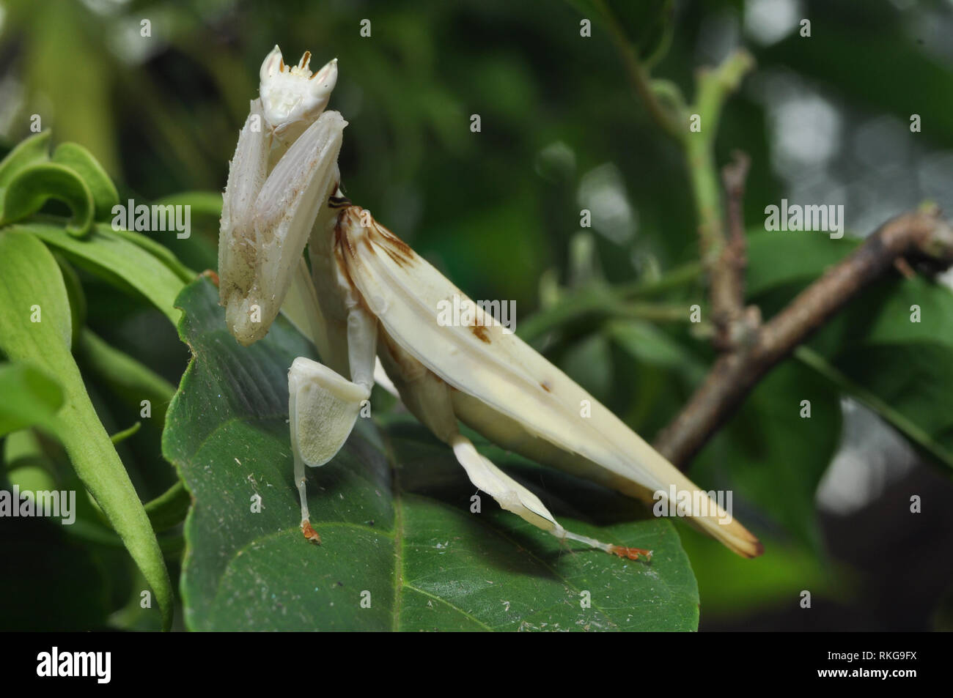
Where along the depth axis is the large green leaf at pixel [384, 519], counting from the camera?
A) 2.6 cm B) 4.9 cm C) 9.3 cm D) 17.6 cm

C

